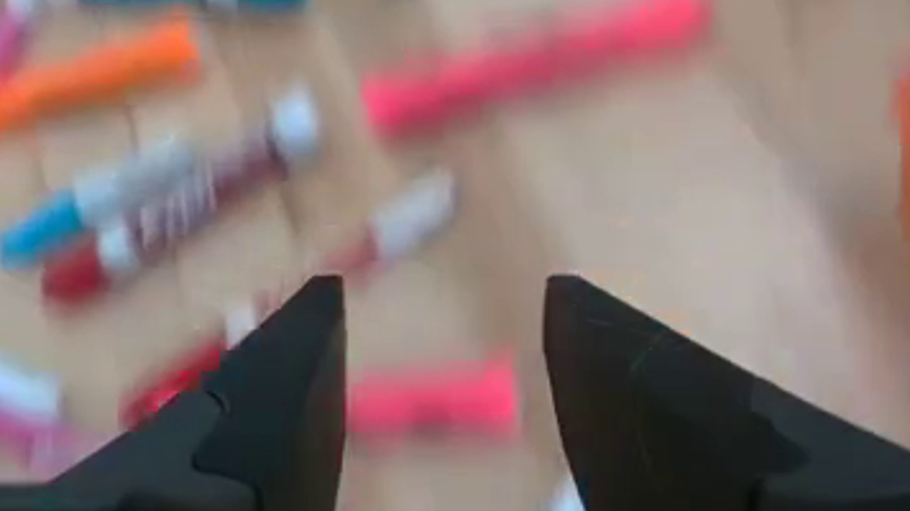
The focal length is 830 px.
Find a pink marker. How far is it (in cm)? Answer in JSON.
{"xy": [655, 19], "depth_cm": 27.3}
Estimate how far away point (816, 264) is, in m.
0.242
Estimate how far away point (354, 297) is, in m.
0.280
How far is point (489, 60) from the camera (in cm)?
28.1
